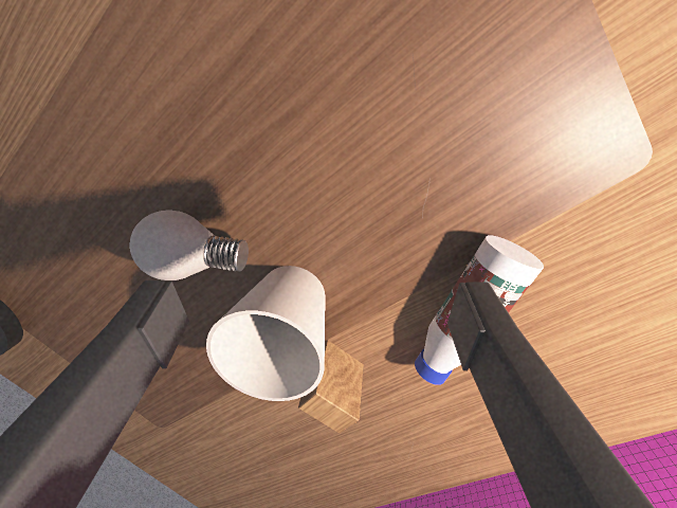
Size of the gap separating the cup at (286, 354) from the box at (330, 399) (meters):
0.021m
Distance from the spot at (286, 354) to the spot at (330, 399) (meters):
0.053m
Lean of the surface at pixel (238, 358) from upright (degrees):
9°
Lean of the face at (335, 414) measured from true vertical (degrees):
89°
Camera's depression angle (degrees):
62°
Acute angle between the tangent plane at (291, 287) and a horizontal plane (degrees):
81°
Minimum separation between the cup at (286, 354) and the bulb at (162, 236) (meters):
0.017m
